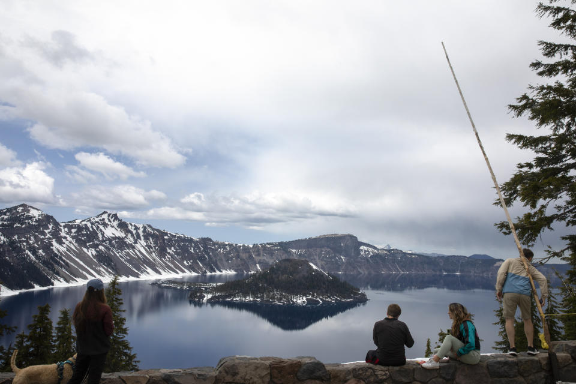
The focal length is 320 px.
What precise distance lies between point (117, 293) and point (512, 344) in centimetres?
2805

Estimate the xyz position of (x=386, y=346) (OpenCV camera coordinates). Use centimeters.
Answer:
(202, 318, 657)

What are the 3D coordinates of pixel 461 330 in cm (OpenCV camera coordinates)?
(359, 286, 660)

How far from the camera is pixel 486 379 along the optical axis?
6641mm

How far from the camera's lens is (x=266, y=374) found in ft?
20.7

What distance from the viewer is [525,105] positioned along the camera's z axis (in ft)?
38.7

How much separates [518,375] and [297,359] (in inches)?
185

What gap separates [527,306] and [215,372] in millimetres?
7151

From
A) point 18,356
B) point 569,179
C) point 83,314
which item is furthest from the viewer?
point 18,356

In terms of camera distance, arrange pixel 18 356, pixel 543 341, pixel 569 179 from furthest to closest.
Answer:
pixel 18 356
pixel 569 179
pixel 543 341

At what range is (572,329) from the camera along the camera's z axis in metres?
16.1

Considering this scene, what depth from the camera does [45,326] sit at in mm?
24453

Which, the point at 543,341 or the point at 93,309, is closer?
the point at 93,309

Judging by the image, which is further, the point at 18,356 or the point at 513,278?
the point at 18,356

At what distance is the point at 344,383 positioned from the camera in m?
6.41

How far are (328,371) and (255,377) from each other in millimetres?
1475

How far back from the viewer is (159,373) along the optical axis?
6.26 m

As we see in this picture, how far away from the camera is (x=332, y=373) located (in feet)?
21.1

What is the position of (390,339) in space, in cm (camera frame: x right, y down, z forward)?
(212, 304, 656)

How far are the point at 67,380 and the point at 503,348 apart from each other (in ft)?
89.9

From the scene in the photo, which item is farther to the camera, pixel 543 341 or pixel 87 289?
pixel 543 341

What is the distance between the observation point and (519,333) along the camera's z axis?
933 inches

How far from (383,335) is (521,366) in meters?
3.05
